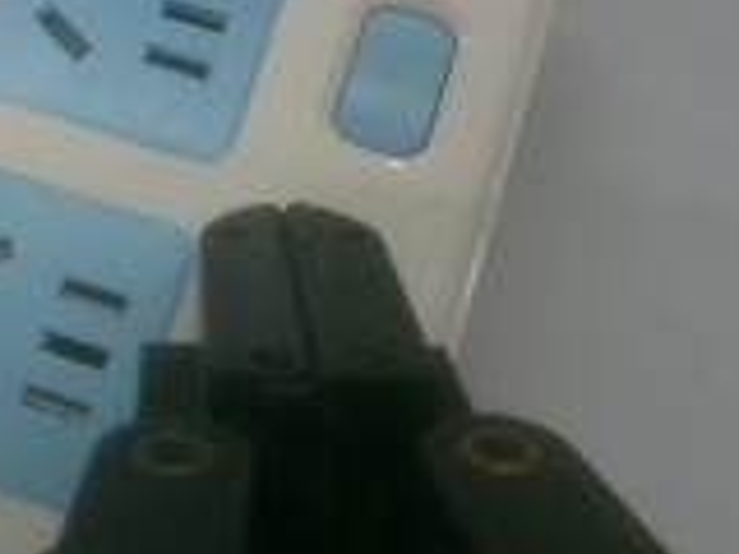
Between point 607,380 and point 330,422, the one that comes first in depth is point 330,422.
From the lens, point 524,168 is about 15.0 centimeters away.
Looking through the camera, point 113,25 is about 11.5 centimeters away.
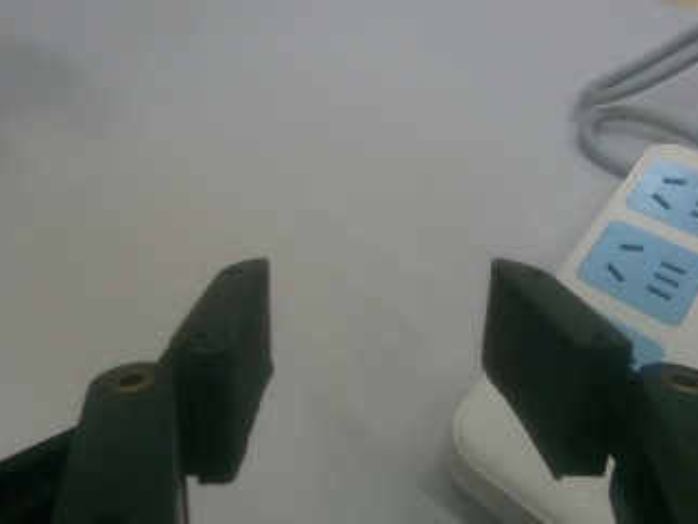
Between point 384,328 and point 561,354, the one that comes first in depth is point 561,354.
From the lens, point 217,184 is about 24.7 centimeters away.
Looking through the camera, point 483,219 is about 22.0 centimeters away.
